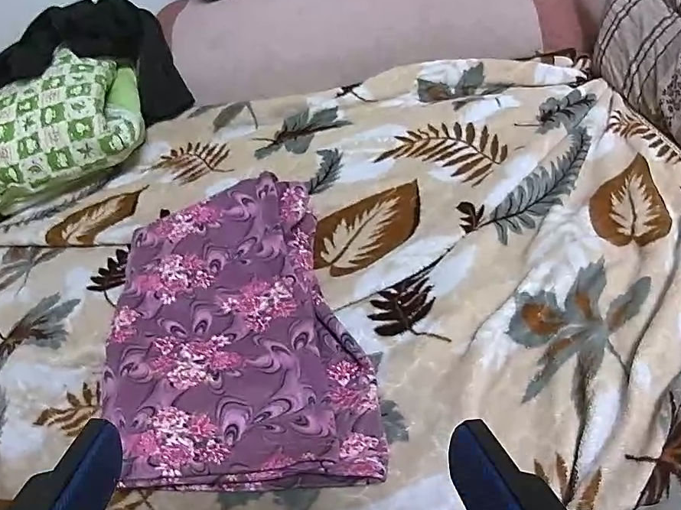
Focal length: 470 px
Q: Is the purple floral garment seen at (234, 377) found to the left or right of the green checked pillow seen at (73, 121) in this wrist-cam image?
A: right
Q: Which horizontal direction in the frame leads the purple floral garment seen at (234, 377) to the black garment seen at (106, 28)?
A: left
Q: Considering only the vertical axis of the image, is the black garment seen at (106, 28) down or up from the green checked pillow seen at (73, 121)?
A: up
